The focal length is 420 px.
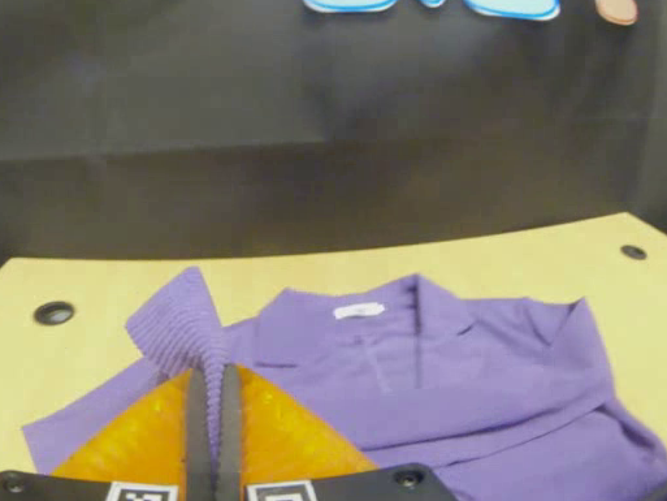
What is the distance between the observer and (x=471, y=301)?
54.1 cm

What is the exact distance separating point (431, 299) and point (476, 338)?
87mm

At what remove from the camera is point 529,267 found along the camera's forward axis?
0.619 metres

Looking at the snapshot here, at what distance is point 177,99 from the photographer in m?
0.501

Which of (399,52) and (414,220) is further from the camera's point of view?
(414,220)

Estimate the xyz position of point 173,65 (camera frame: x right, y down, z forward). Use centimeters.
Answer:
(-20.6, -28.2, 47.6)

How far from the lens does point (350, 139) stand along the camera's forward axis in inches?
22.58

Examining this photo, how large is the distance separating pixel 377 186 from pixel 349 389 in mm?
346

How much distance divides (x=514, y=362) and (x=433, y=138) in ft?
1.212

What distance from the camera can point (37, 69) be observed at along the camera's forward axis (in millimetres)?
435

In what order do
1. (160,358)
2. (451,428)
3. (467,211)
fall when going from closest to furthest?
(160,358) < (451,428) < (467,211)

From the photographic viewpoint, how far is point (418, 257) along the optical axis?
0.662m

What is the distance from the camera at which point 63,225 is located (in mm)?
579

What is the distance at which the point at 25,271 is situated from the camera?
52.8cm

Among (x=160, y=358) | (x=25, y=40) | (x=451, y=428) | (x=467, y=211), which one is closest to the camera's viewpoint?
(x=160, y=358)

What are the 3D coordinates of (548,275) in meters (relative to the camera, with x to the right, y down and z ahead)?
(0.342, 0.058, 0.595)

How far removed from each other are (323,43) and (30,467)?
0.634 meters

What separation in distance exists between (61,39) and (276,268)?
0.508m

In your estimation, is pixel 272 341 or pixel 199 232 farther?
pixel 199 232

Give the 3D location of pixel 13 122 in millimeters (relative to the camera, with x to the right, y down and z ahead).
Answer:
(-483, -211, 468)

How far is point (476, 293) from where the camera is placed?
565 millimetres

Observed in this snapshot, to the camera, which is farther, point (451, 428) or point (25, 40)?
point (25, 40)

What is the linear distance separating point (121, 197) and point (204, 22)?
12.73 inches
